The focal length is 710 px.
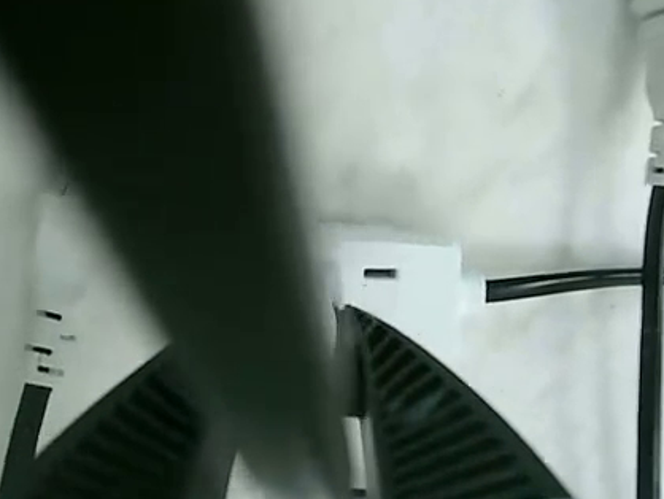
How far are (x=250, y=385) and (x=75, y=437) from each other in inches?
1.32

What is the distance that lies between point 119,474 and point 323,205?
3.15 inches

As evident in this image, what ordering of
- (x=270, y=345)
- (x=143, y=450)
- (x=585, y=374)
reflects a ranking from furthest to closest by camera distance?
(x=585, y=374) > (x=270, y=345) > (x=143, y=450)

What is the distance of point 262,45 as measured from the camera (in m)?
0.148

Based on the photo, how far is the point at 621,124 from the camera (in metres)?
0.164

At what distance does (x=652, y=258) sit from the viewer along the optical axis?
6.42 inches

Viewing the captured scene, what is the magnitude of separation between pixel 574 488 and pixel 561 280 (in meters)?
0.052

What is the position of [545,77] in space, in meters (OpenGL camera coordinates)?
(0.048, 0.039, -0.159)

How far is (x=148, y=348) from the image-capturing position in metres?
0.155

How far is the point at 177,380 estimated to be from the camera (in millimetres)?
108

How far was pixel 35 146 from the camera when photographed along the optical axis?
0.145m

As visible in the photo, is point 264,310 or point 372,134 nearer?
point 264,310

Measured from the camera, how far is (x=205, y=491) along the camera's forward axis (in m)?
0.098

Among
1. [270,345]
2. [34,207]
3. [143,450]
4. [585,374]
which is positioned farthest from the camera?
[585,374]

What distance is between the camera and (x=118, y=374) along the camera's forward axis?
0.510ft

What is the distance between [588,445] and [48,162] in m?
0.139

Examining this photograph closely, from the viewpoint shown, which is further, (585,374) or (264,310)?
(585,374)

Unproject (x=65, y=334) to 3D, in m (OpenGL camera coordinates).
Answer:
(-0.056, -0.018, -0.152)

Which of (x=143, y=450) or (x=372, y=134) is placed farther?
(x=372, y=134)

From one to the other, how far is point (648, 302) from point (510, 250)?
1.31 inches

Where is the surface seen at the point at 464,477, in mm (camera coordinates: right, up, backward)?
(16, -27, -89)

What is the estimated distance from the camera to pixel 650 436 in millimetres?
172

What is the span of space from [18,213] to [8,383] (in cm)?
3.6
